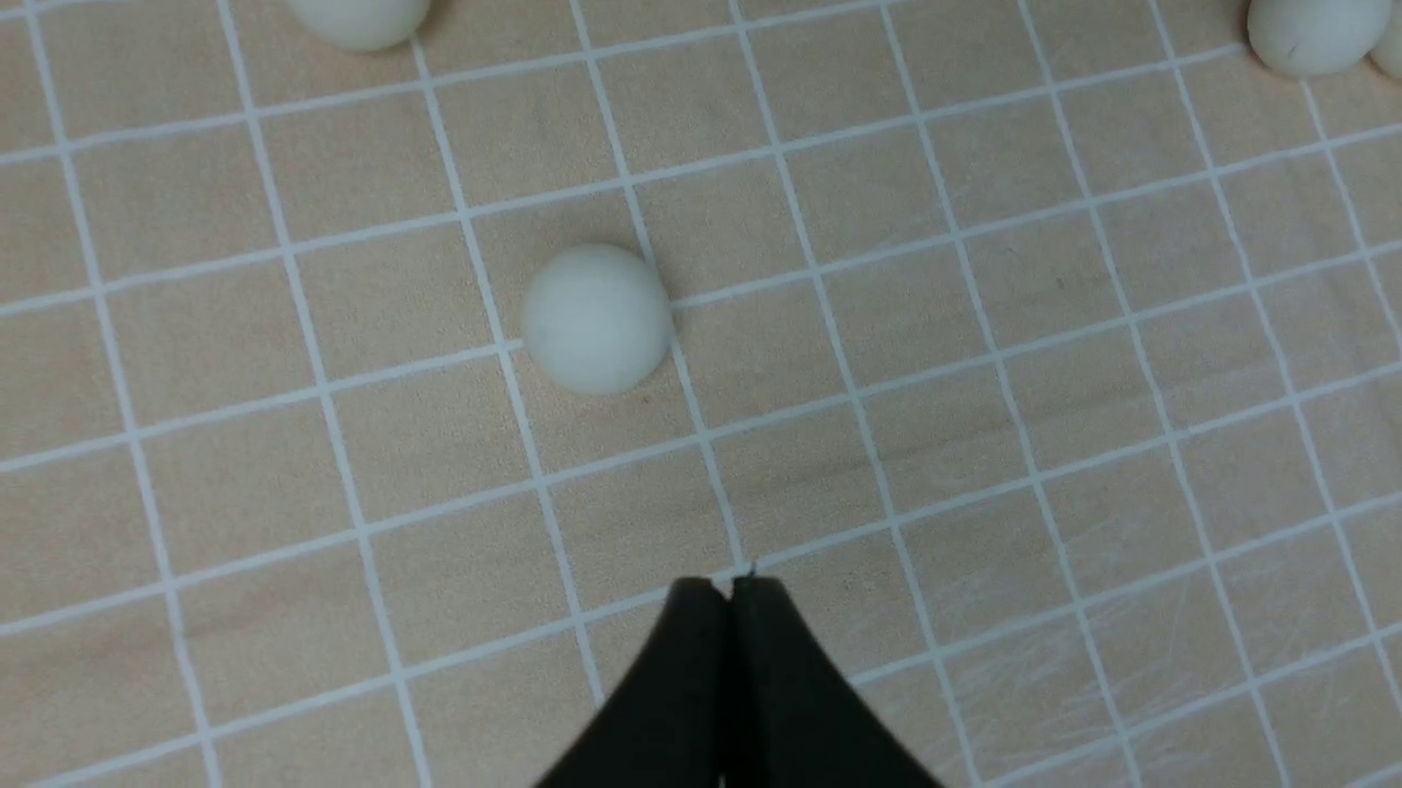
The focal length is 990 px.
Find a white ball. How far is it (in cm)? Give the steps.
Position in the image: (596, 313)
Edges: (544, 267), (650, 372)
Size in the image = √((650 - 544)² + (372 - 267)²) = 149 px
Real size ≈ 3.8 cm
Distance from the camera = focal length · real size / size in the image = 990 · 3.8 / 149 = 25.2 cm
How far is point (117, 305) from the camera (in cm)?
25.9
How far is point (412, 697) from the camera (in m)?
0.257
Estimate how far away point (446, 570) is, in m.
0.264
